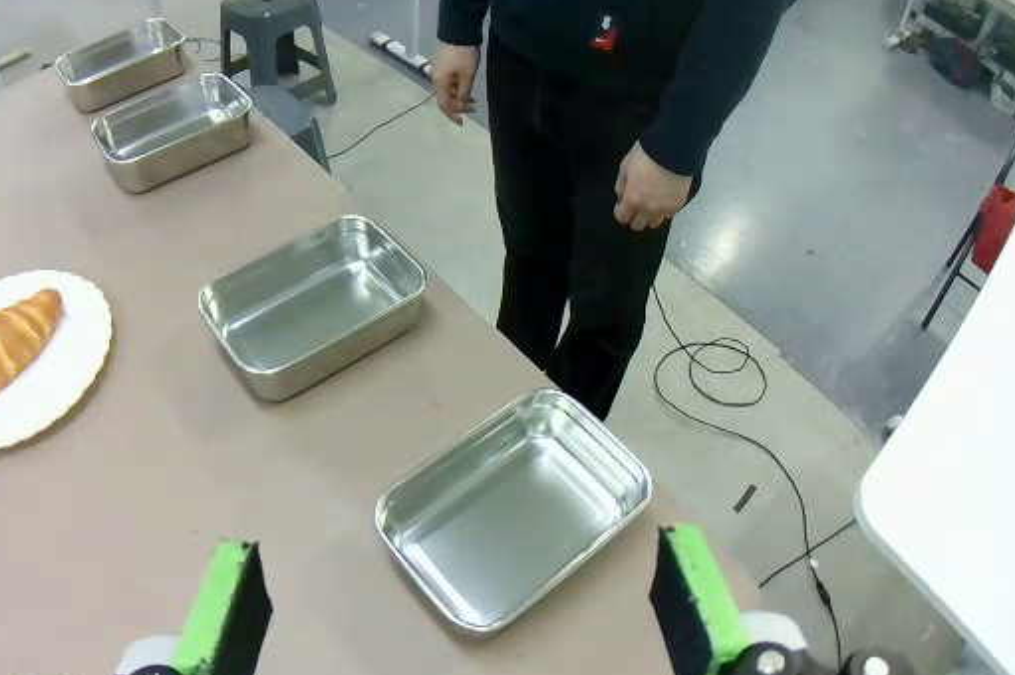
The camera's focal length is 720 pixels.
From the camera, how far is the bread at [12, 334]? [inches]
approx. 24.1 in
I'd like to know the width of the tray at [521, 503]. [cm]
approx. 13.0 cm
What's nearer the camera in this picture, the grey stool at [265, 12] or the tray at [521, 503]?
the tray
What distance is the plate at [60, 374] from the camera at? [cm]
approx. 61.4 cm
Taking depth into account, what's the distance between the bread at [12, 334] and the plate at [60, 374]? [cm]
approx. 6.6 cm
